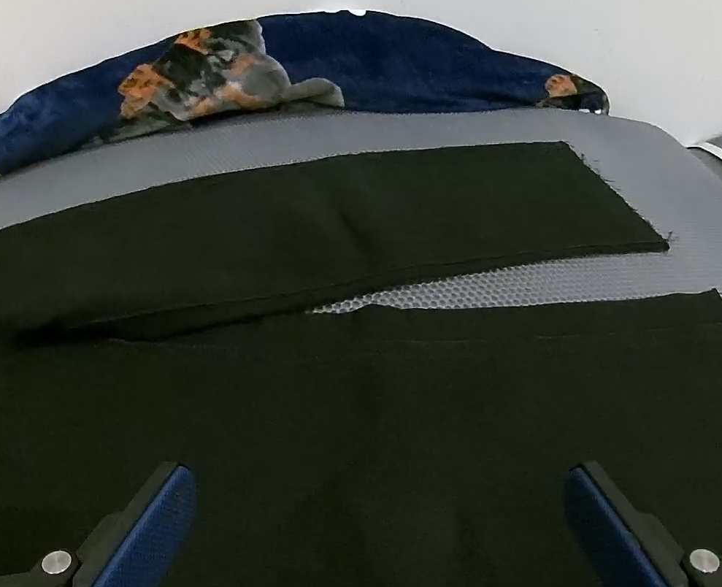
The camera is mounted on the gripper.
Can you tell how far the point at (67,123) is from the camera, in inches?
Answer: Somewhere near 19.2 in.
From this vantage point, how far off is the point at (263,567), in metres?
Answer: 0.170 m, roughly.
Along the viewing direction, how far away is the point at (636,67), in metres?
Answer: That's 0.570 m.
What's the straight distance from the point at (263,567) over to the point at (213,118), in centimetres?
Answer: Straight line: 53.1 cm.
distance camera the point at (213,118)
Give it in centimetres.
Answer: Estimated at 53.9 cm.
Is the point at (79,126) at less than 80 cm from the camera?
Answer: yes
